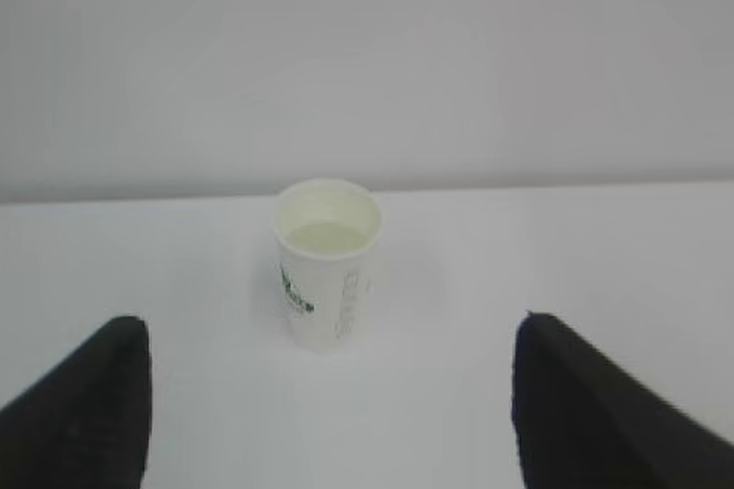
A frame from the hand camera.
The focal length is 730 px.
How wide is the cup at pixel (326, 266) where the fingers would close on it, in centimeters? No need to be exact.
Something like 6 centimeters.
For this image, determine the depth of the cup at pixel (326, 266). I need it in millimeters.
505 millimeters from the camera.
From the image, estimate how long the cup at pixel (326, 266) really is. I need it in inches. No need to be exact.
around 5 inches
